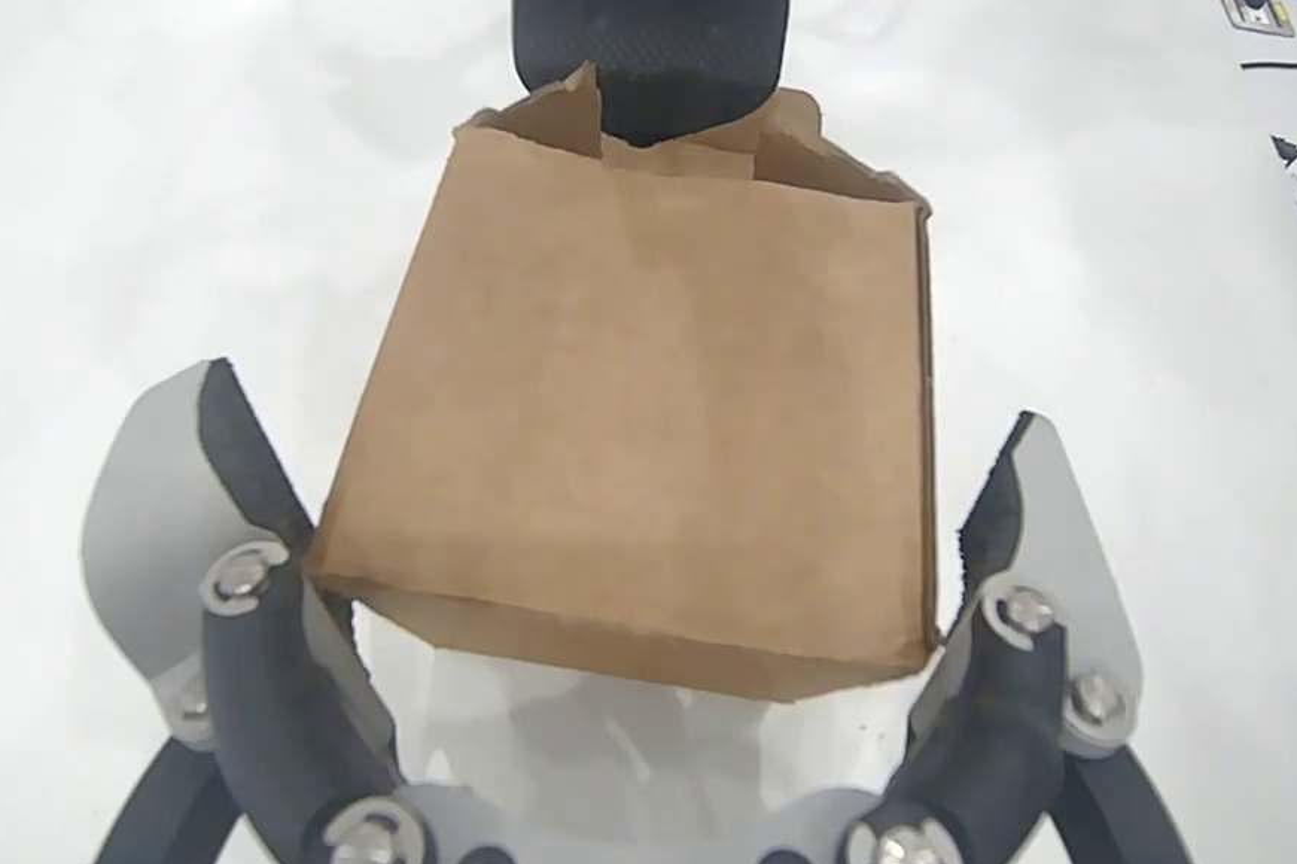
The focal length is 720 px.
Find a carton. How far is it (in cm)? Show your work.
Position in the image: (658, 420)
Edge pixels: (388, 326), (933, 416)
Apparent size = √((933 - 388)² + (416 - 326)²) = 552 px
Physical size ≈ 8.4 cm
Distance from the camera = focal length × physical size / apparent size = 720 × 8.4 / 552 = 11.0 cm
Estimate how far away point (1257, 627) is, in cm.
17.2
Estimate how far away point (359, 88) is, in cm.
24.0
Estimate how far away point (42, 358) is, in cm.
18.9
